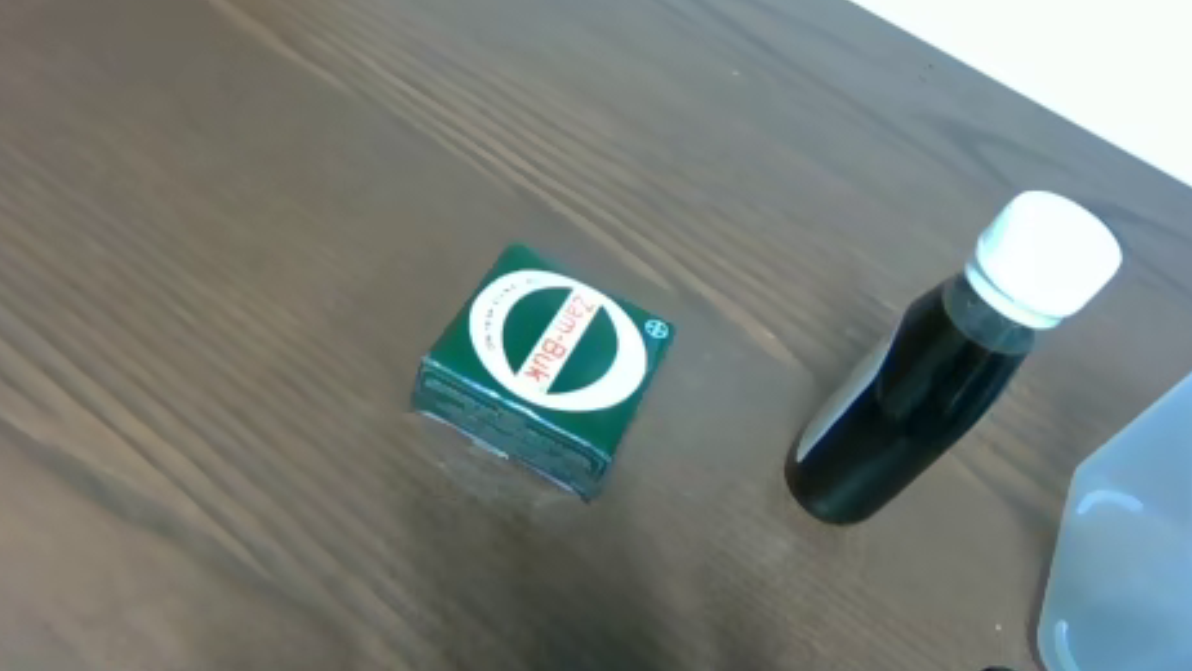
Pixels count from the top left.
### Grasp planning: width of the white cap? Tell me briefly.
Probably around 3 cm.

### Guess how far the dark bottle is from the lens. Answer in a sentence.
The camera is 23 cm from the dark bottle.

### Between the white cap and the small green box, what's closest to the camera? Tell me briefly.
The white cap, it seems.

### Teleop here, how wide is the dark bottle so I can set the jaws? Tell me briefly.
About 3 cm, judging by the image.

### How long is the dark bottle at its longest point? Tell me briefly.
Roughly 12 cm at its longest.

